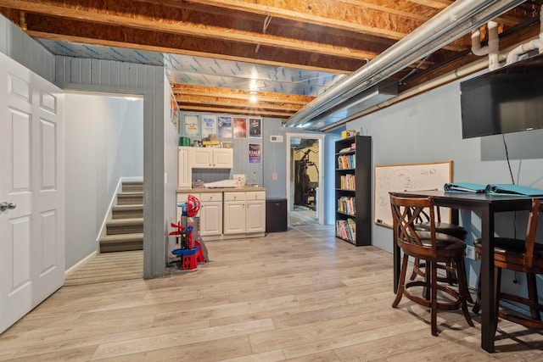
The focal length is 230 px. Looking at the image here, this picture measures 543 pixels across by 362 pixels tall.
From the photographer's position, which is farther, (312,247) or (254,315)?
(312,247)

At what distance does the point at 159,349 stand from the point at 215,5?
2.50 metres

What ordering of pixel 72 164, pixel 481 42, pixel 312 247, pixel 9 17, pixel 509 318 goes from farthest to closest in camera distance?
pixel 312 247
pixel 72 164
pixel 481 42
pixel 9 17
pixel 509 318

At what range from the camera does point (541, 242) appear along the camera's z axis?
1888 millimetres

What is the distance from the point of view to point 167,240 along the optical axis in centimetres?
297

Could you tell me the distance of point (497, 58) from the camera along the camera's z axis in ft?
6.61

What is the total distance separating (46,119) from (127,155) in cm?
305

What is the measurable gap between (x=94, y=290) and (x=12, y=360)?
2.97ft

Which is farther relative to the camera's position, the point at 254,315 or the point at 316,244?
the point at 316,244

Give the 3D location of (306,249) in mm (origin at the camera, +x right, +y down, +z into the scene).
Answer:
(559, 1091, 3639)

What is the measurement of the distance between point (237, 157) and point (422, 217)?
354cm

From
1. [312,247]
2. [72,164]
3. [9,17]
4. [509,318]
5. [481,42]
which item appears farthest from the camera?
[312,247]

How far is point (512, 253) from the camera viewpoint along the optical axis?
4.96ft

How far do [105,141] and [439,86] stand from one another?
491 centimetres

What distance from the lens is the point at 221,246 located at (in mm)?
3855

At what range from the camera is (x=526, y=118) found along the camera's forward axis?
1780mm

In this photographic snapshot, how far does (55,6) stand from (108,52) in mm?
669

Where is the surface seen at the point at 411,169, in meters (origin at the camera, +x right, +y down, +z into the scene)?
(1.85, -0.16, 3.03)

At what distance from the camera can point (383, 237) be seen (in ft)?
11.7

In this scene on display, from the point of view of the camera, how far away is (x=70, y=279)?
255 cm

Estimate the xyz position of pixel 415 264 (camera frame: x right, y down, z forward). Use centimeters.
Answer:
(142, 83, 226)

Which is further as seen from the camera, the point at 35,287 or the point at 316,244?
the point at 316,244

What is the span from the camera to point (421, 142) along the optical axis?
2.94 metres
